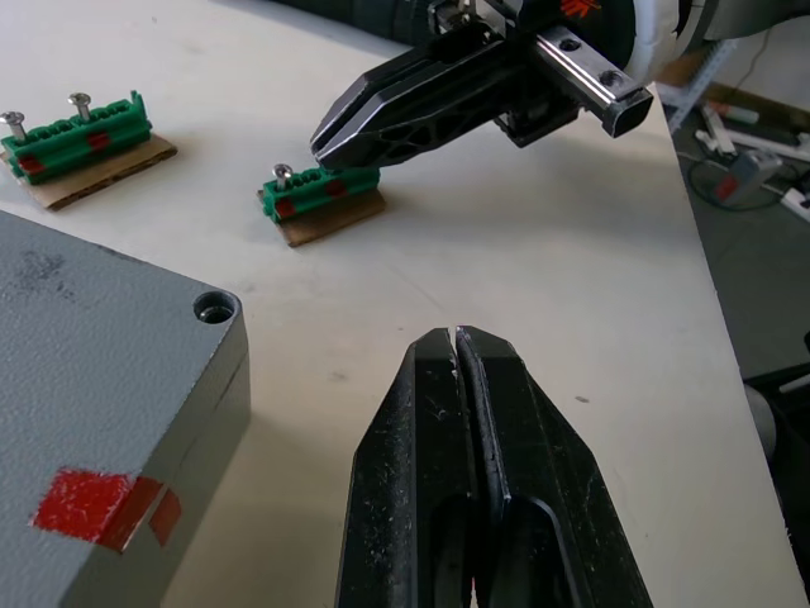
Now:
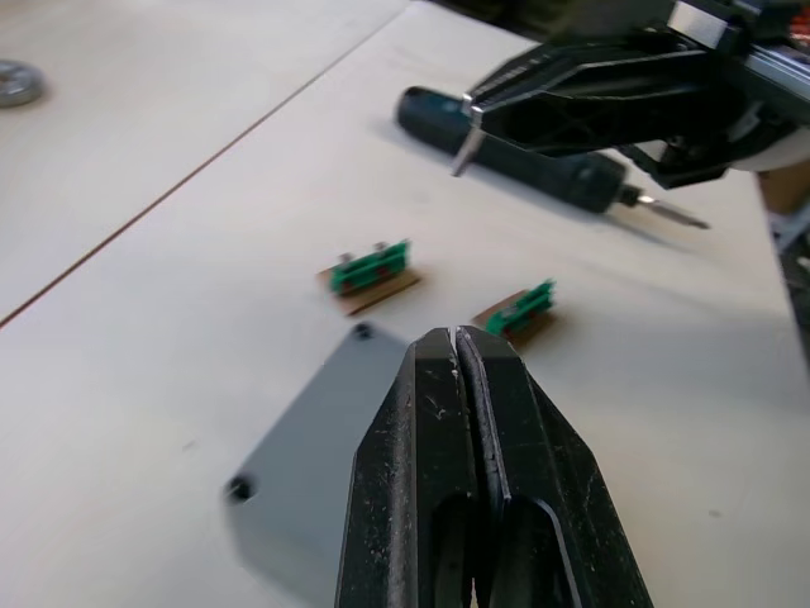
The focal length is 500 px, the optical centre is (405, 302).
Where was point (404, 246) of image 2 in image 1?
[133, 102]
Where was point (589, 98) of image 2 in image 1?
moved
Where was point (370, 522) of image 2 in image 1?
on the gripper
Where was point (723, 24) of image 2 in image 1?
moved
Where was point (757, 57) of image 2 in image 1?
moved
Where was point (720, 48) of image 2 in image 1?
moved
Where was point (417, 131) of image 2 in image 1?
out of view
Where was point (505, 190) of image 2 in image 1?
[314, 33]
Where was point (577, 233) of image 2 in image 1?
hidden
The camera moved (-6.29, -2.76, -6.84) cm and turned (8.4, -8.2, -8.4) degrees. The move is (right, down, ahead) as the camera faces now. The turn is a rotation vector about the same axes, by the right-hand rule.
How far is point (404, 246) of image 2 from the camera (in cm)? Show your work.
In image 1: (133, 102)
Lens distortion: small
Without the rotation = (133, 102) rotated by (-8.4, 8.2, 8.4) degrees = (253, 163)
Shift in x = 253 − 404 = -151 px
Pixels from centre = 253 − 405 = -152 px
Depth = (focal length × move right − pixels from centre × move ahead) ÷ shift = (500 × (-6.29) − (-152) × (-6.84)) ÷ (-151) = (-3145 − 1039.68) ÷ (-151) = -4184.68 ÷ (-151) = 27.7 cm
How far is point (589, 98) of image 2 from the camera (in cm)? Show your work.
In image 1: it moved, so can't triangulate
Depth by eye ≈ 13.7 cm
